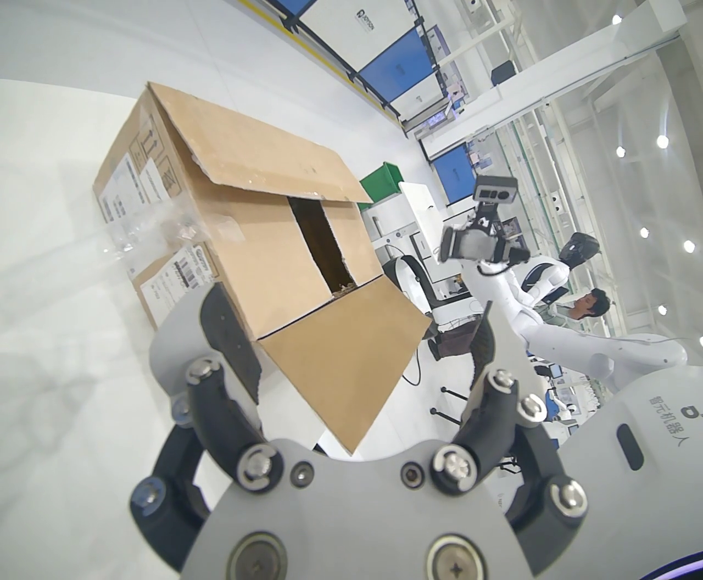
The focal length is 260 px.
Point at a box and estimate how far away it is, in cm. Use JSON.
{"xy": [206, 192], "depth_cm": 21.9}
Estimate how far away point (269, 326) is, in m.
0.233
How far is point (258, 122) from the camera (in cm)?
30.1
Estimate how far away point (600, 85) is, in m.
3.881
